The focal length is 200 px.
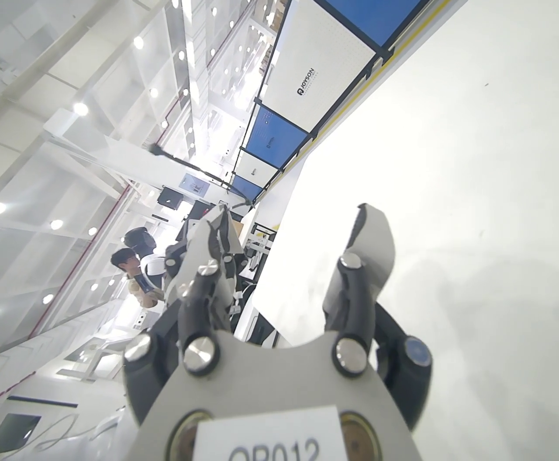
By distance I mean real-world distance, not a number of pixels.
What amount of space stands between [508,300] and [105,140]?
4.873 metres

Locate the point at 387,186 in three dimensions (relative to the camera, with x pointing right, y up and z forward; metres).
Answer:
(0.144, 0.046, 0.291)

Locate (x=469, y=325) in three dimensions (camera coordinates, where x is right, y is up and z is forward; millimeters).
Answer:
(132, -80, 144)

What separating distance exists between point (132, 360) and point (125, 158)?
15.339ft

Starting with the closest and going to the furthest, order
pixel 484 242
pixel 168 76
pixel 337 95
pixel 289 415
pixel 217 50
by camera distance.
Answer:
pixel 289 415 < pixel 484 242 < pixel 337 95 < pixel 168 76 < pixel 217 50

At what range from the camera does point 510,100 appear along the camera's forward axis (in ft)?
0.608

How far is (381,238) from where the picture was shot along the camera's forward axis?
94 millimetres

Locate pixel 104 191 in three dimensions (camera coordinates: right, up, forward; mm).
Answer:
(-3977, 537, 4137)

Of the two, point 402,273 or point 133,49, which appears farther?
point 133,49

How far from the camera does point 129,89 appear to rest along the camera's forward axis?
368.0cm

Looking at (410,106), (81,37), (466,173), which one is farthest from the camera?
(81,37)

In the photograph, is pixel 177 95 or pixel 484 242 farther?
pixel 177 95

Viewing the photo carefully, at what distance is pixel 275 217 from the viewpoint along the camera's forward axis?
3285 mm

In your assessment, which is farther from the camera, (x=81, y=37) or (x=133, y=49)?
(x=133, y=49)

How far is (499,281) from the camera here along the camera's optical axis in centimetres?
14.0

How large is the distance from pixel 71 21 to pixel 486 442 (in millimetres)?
4922

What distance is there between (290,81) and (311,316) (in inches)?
104.72

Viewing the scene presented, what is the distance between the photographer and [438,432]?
5.23 inches

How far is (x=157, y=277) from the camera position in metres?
1.320

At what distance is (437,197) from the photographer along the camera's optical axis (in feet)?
0.695

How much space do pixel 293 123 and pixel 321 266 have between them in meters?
2.851

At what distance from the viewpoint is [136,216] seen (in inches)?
187.02

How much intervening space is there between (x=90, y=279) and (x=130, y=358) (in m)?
6.473
